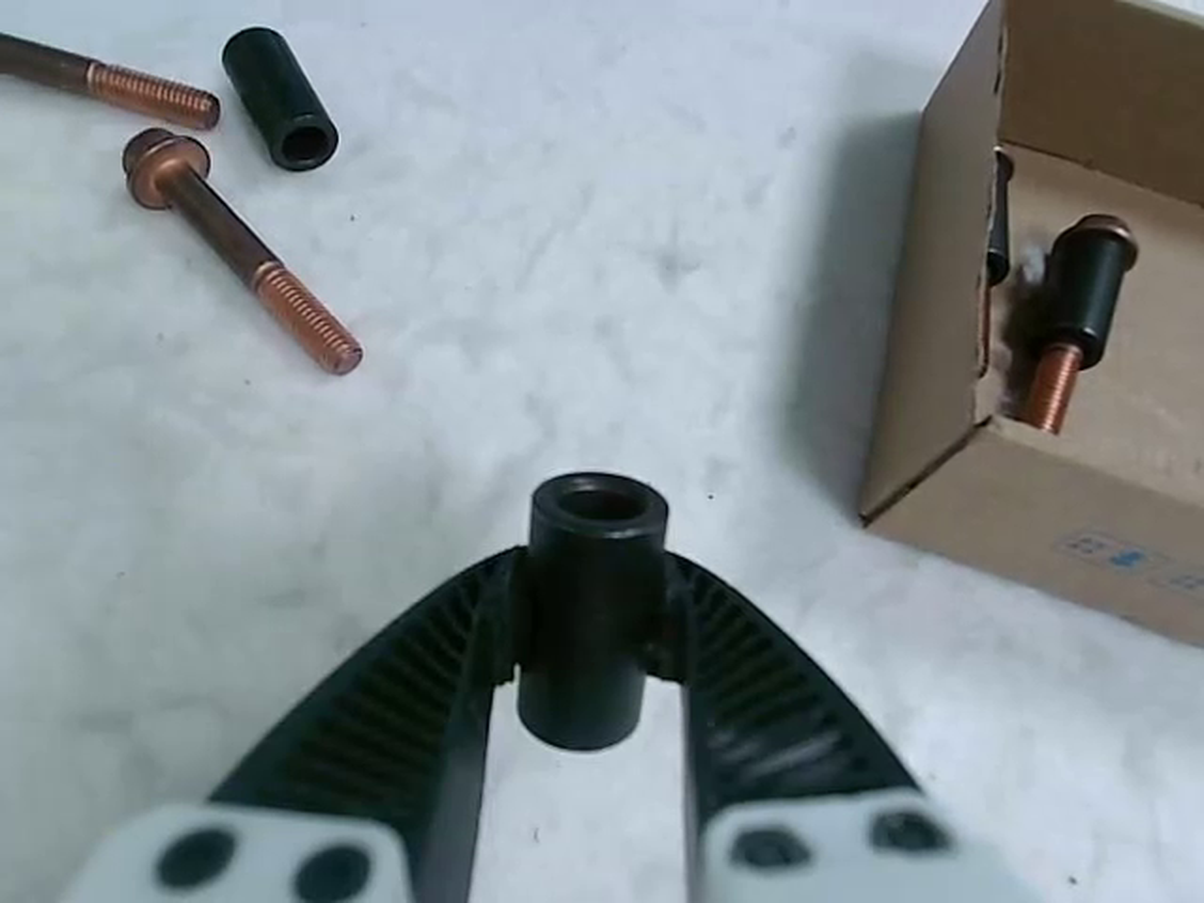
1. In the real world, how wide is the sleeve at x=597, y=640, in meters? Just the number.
0.024
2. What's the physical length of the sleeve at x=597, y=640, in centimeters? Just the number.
4.1
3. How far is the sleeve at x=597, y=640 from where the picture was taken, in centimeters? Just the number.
12.2
